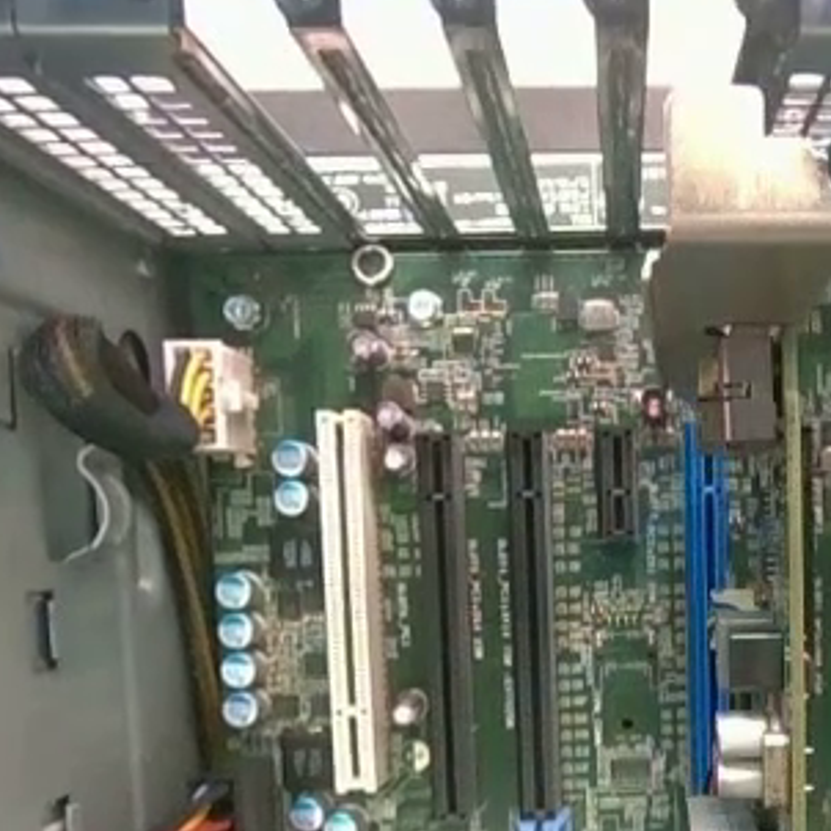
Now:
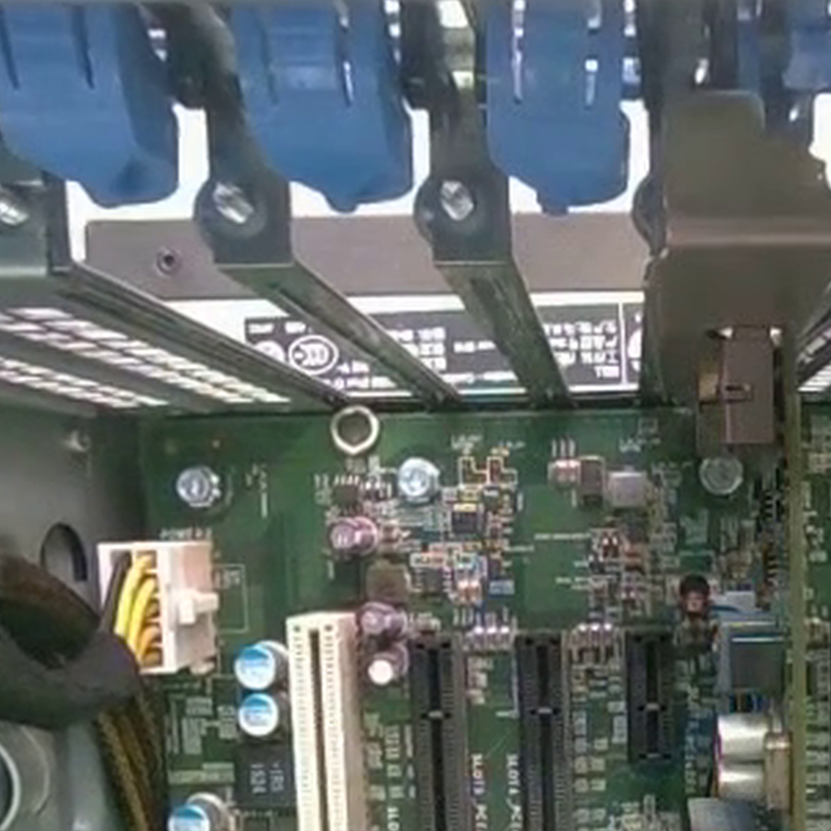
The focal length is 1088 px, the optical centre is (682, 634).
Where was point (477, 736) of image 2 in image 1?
[472, 523]
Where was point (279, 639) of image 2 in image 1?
[308, 438]
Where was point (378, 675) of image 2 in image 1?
[391, 461]
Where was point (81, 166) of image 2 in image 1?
out of view
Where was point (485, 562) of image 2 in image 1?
[479, 377]
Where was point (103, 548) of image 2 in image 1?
[168, 345]
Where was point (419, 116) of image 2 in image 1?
out of view
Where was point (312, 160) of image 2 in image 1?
out of view
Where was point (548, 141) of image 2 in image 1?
out of view
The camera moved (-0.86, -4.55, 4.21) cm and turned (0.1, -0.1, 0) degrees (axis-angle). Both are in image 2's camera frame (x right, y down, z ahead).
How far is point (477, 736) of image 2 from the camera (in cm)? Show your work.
Same point in image 1: (472, 523)
Lens distortion: small
With the camera's turn undone = (472, 523) rotated by (-0.1, 0.1, 0) degrees = (474, 525)
Parallax in y = 525 − 736 = -211 px
Pixels from centre = 525 − 634 = -109 px
Depth = (focal length × move down − pixels from centre × move ahead) ÷ parallax = (1088 × (-4.55) − (-109) × 4.21) ÷ (-211) = (-4950.4 − (-458.89)) ÷ (-211) = -4491.51 ÷ (-211) = 21.3 cm
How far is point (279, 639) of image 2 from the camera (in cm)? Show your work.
Same point in image 1: (308, 438)
Lens distortion: small
With the camera's turn undone = (308, 438) rotated by (-0.1, 0.1, 0) degrees = (310, 440)
Parallax in y = 440 − 639 = -199 px
Pixels from centre = 440 − 634 = -194 px
Depth = (focal length × move down − pixels from centre × move ahead) ÷ parallax = (1088 × (-4.55) − (-194) × 4.21) ÷ (-199) = (-4950.4 − (-816.74)) ÷ (-199) = -4133.66 ÷ (-199) = 20.8 cm
